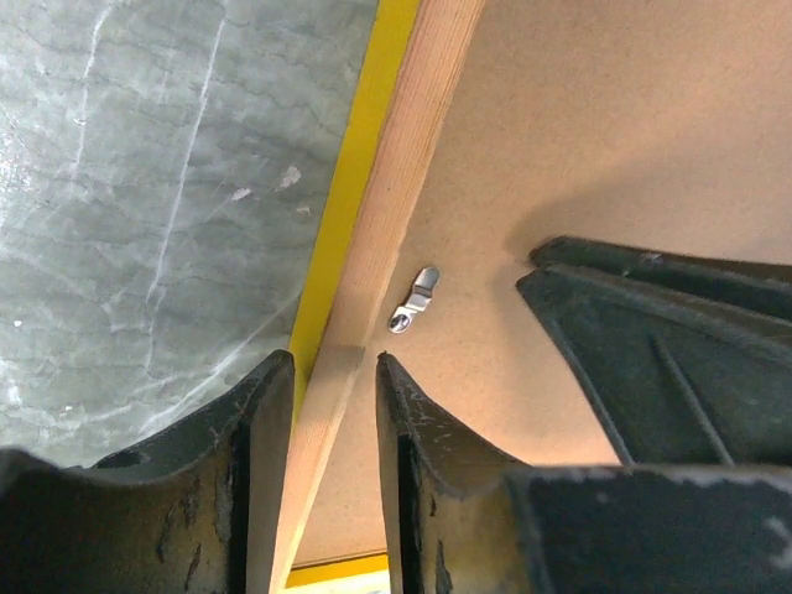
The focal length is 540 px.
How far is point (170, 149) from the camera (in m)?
0.123
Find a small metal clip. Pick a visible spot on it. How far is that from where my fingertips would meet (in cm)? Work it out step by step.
Where the fingertips would meet: at (332, 363), depth ≈ 14.9 cm
Small metal clip: at (420, 296), depth ≈ 16.0 cm
Ahead = object depth − fingertip depth = 16.0 − 14.9 = 1.1 cm
Right of the fingertips ≈ 2.6 cm
Down from the fingertips ≈ -1.9 cm
Total distance = √(ahead² + right² + down²) = √(1.1² + 2.6² + (-1.9)²) = 3.4 cm
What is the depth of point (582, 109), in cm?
14.6
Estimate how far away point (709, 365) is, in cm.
12.9
